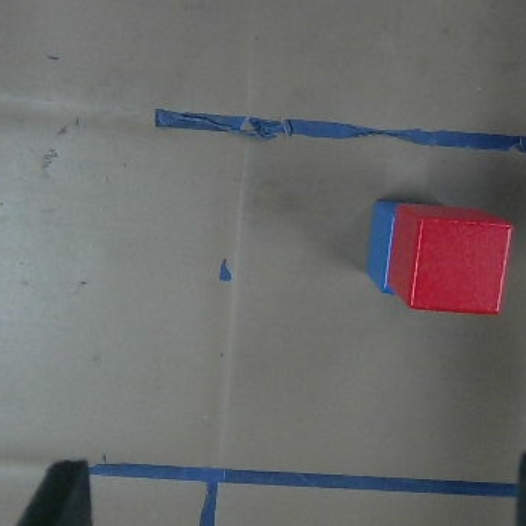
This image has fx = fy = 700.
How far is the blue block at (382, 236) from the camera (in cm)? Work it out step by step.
Physical size ≈ 5.3 cm
Edge pixels: (380, 287), (384, 201)
Size in the image = √((384 − 380)² + (287 − 201)²) = 86 px
Distance from the camera = focal length × physical size / size in the image = 700 × 5.3 / 86 = 43.1 cm
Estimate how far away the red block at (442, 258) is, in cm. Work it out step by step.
Physical size ≈ 6.2 cm
Edge pixels: (390, 254), (506, 265)
Size in the image = √((506 − 390)² + (265 − 254)²) = 117 px
Distance from the camera = focal length × physical size / size in the image = 700 × 6.2 / 117 = 37.1 cm
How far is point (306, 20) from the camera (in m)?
0.43
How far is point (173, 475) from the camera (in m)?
0.48
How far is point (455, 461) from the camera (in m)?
0.49
